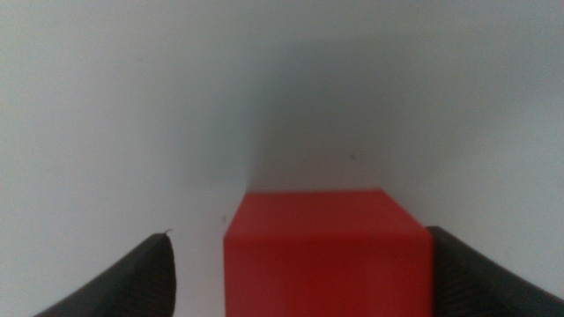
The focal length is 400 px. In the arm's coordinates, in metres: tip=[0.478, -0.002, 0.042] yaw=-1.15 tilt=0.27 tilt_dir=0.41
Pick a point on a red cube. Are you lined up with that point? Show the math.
Red cube: at (325, 255)
Where the gripper would land: (298, 256)
Offset right in the picture: about 0.007 m
Offset up in the picture: about 0.006 m
Picture right, in the arm's axes = (cos(yaw), sin(yaw)) = (cos(-1.15), sin(-1.15)) = (0.408, -0.913)
Picture up, in the arm's axes = (-sin(yaw), cos(yaw)) = (0.913, 0.408)
Move = offset right * picture right + offset up * picture up = 0.007 * (0.408, -0.913) + 0.006 * (0.913, 0.408) = (0.008, -0.004) m
Target = tip + move = (0.478, -0.002) + (0.008, -0.004) = (0.486, -0.006) m
Distance to move = sqrt(0.008^2 + (-0.004)^2) = 0.009 m
Lined up (within 0.02 m)? 0.009 < 0.02, so yes
